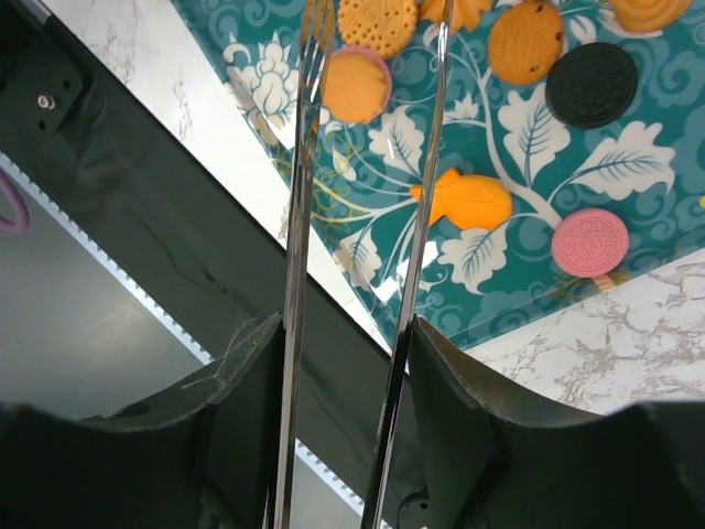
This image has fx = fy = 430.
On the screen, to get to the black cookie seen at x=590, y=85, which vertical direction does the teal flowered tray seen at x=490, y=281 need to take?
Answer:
up
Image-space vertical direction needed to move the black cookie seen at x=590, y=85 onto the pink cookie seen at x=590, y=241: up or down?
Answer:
down
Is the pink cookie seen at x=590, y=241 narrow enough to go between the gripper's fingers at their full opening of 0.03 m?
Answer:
no
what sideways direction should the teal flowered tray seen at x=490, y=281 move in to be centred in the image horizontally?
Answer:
left
